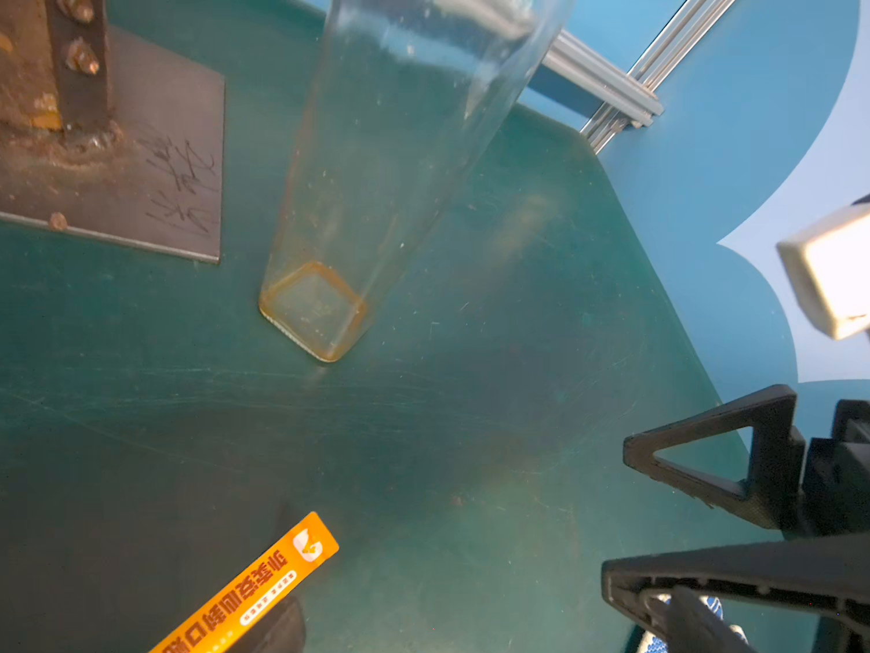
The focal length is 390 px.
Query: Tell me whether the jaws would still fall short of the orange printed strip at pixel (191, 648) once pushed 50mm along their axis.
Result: No.
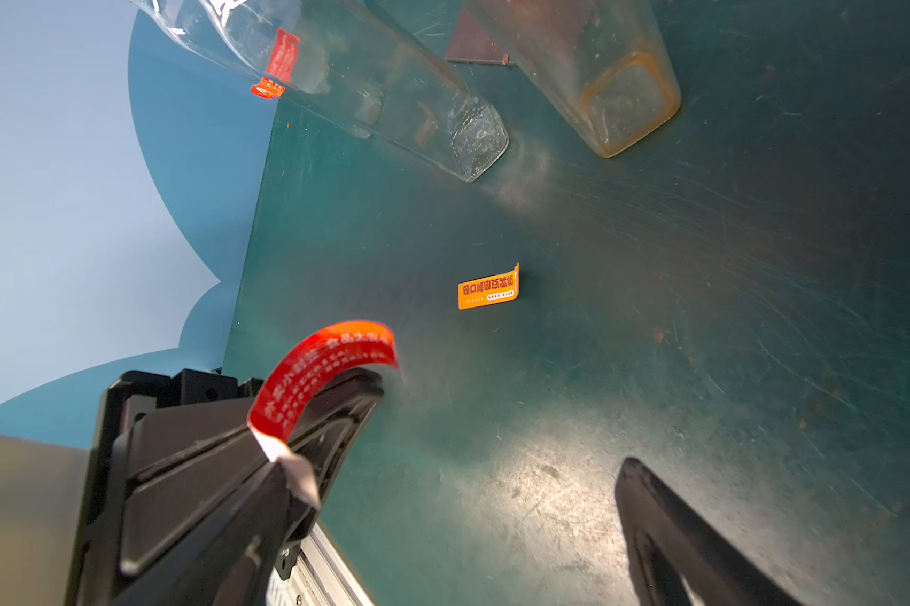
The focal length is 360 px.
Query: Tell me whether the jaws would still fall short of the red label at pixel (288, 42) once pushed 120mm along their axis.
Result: Yes.
